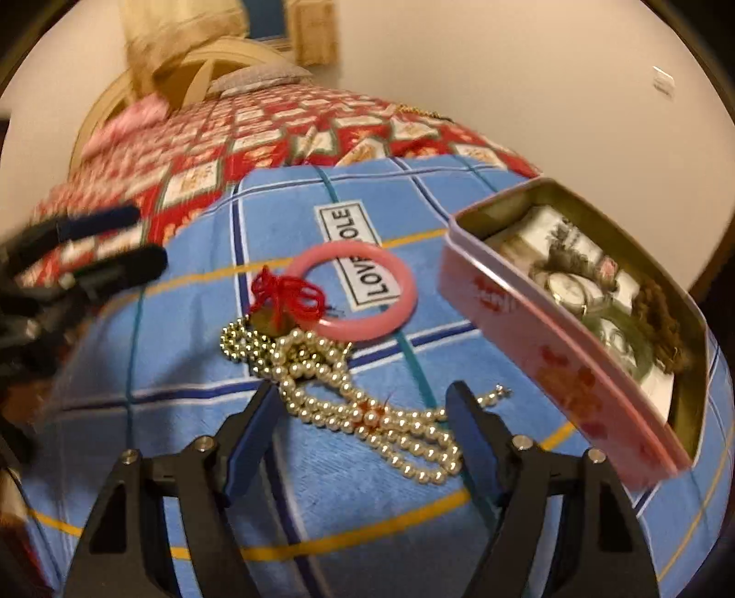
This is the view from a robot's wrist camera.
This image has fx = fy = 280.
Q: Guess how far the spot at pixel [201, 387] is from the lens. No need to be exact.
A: approx. 12 cm
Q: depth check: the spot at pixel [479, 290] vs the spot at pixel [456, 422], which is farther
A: the spot at pixel [479, 290]
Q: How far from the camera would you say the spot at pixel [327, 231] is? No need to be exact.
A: approx. 19 cm
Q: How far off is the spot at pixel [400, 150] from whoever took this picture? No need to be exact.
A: approx. 31 cm
